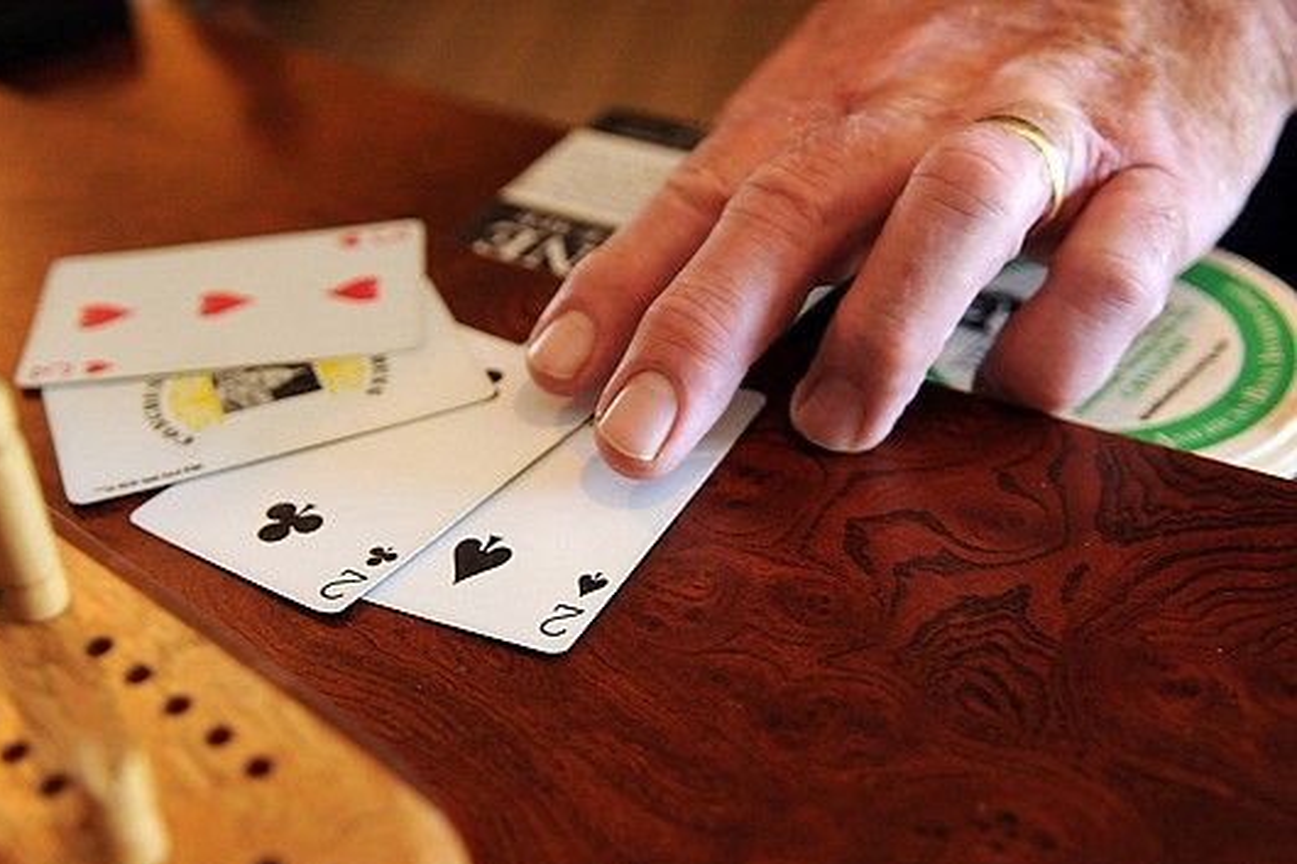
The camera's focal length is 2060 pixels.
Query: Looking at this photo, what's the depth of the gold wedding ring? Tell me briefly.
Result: Around 32.5cm.
